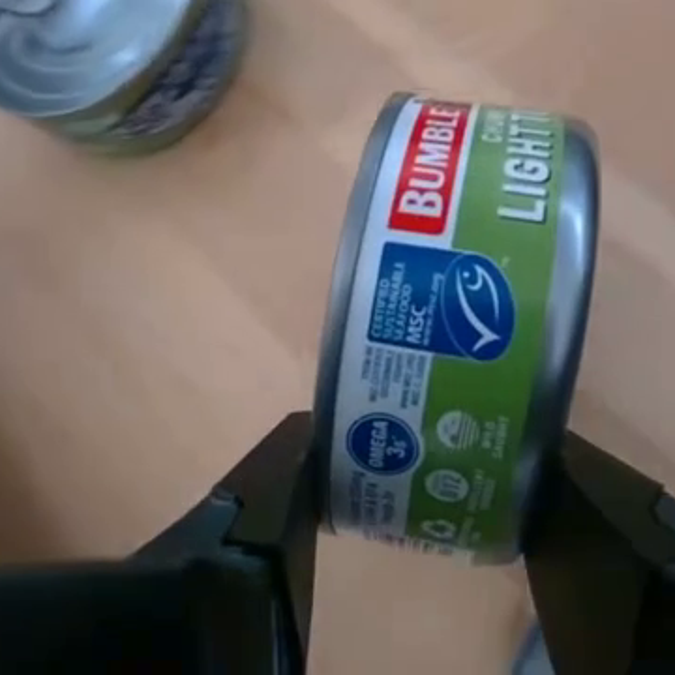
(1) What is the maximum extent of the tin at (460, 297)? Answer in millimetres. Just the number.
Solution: 70
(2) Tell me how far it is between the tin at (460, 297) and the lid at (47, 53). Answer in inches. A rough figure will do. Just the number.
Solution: 6
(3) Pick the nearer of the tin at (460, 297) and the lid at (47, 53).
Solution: tin
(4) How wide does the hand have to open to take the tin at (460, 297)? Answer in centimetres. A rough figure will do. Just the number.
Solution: 3
